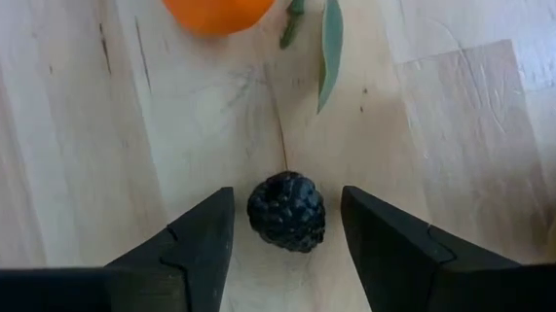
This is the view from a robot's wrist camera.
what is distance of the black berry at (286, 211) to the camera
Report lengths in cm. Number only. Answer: 9.0
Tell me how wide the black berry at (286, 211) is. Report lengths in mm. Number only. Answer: 23
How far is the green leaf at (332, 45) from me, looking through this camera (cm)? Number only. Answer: 10.9
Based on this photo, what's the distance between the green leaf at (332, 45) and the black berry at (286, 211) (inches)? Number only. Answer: 2.3
